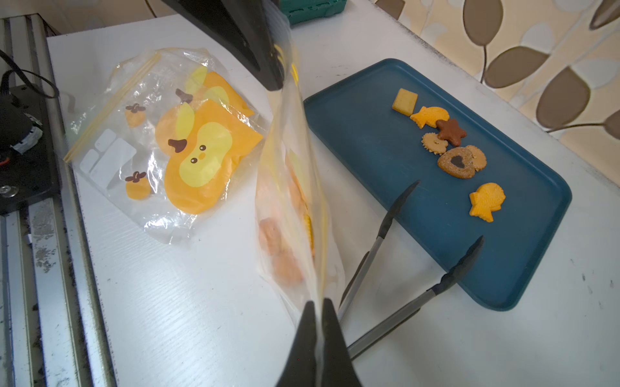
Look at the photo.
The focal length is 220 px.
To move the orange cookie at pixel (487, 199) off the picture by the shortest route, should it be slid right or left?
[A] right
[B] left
[A]
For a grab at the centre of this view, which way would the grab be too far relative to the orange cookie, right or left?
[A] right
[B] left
[B]
